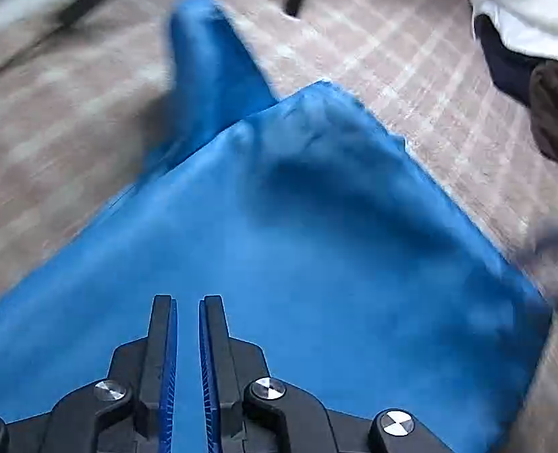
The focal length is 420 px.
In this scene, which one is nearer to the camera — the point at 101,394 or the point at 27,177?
the point at 101,394

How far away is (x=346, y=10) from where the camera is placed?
14.68 inches

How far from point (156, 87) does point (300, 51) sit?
0.422 ft

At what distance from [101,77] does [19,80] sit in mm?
61

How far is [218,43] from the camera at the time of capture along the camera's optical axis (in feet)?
0.696

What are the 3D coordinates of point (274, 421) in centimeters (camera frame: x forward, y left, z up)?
(7.2, -0.1, -3.6)

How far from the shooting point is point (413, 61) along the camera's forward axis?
1.219 feet

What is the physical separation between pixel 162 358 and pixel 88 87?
0.757 ft

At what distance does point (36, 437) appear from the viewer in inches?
2.35

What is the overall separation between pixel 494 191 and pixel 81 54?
1.176 feet

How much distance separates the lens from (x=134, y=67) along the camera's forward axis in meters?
0.269

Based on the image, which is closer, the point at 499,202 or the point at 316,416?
the point at 316,416

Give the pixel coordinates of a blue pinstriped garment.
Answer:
(294, 253)

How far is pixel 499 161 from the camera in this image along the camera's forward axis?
1.169ft

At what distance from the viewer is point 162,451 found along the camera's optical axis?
6.5 cm

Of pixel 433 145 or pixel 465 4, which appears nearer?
pixel 433 145

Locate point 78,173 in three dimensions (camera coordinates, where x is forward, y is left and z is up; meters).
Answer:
(0.227, 0.120, 0.031)

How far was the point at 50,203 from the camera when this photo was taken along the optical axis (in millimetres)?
215
